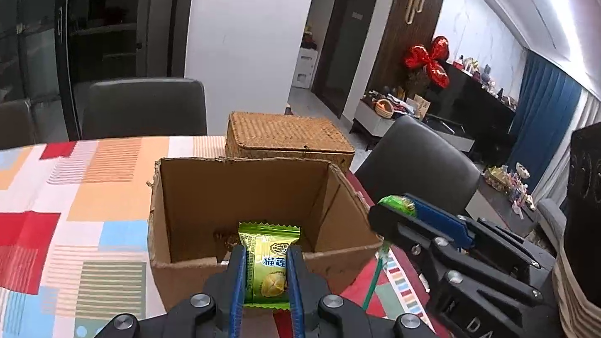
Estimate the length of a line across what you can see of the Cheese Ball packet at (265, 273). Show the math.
True size ≈ 4.1 cm
Edges: (262, 306), (270, 224)
Size in pixels = sqrt((270 - 262)^2 + (306 - 224)^2) = 82 px
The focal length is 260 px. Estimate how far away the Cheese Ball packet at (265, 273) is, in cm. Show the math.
Distance = focal length * true size / size in pixels = 260 * 4.1 / 82 = 13.0 cm
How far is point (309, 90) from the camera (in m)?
3.480
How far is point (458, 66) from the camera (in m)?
2.103
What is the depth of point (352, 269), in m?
0.261
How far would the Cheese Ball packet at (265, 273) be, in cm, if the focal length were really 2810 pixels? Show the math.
Distance = focal length * true size / size in pixels = 2810 * 4.1 / 82 = 140.5 cm
